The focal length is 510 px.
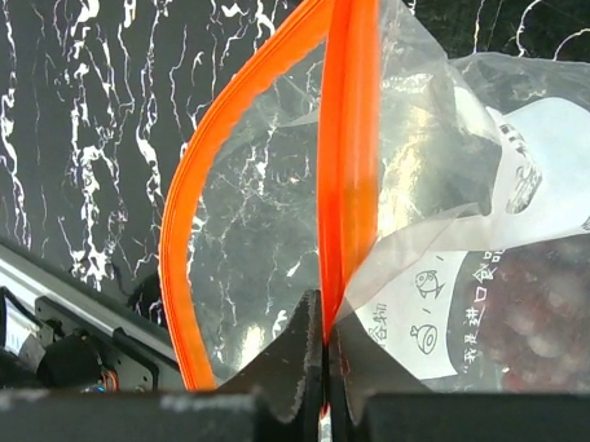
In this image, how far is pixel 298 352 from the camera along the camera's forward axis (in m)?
0.096

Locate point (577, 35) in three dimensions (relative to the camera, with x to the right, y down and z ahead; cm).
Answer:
(15.1, -9.9, 26.1)

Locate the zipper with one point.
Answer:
[347, 151]

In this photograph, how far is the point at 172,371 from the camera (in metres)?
0.521

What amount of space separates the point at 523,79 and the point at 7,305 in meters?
0.669

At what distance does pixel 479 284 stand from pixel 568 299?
5.3 cm

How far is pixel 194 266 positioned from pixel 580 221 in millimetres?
321

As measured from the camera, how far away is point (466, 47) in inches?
11.59

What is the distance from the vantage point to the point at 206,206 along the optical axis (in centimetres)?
44.4

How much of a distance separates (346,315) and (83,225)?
0.490 meters

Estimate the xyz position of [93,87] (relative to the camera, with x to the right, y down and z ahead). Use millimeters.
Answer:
(-186, -124, 485)

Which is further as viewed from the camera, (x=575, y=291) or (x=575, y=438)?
(x=575, y=291)

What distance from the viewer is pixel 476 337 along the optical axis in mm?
326

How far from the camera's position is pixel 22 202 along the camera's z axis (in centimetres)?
60.2

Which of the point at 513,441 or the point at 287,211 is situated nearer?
the point at 513,441

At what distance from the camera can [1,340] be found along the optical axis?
704 mm

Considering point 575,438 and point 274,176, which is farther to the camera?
point 274,176

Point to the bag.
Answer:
(430,113)

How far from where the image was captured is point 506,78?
28.6 centimetres
